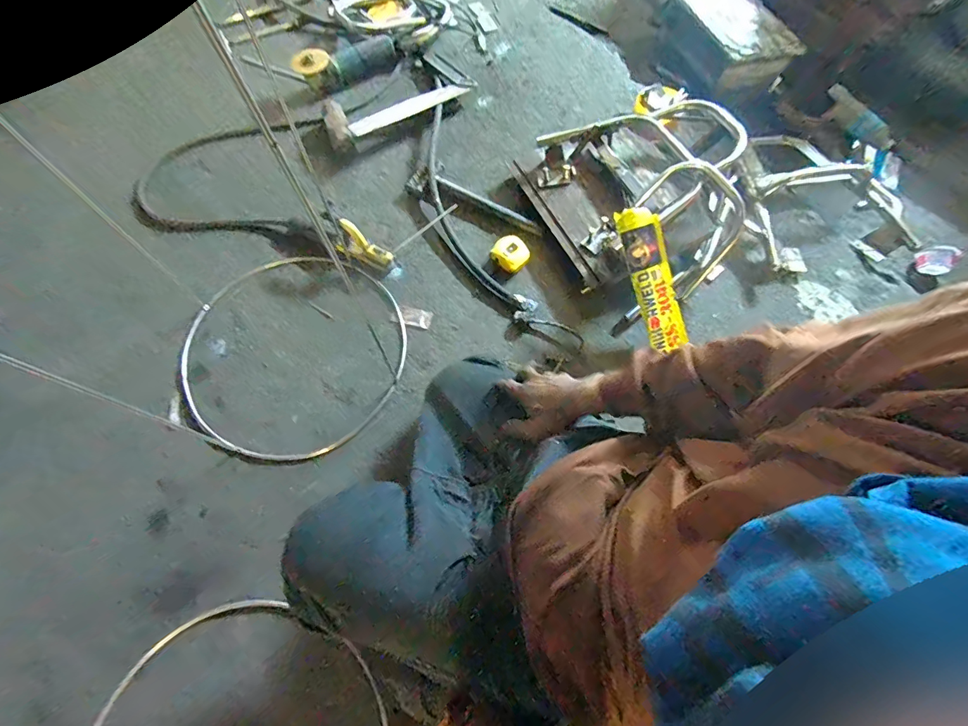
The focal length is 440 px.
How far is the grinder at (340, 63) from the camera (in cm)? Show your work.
Edges: (294, 71), (399, 52)
Real size across the line of sight ≈ 26.5 cm
Size in pixels = √((399 − 294)² + (71 − 52)²) = 107 px
Distance = focal length × real size / size in pixels = 440 × 26.5 / 107 = 109.0 cm
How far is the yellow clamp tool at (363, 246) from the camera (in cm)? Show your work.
Edges: (337, 220), (394, 265)
Real size across the line of sight ≈ 15.0 cm
Size in pixels = √((394 − 337)² + (265 − 220)²) = 73 px
Distance = focal length × real size / size in pixels = 440 × 15.0 / 73 = 90.4 cm
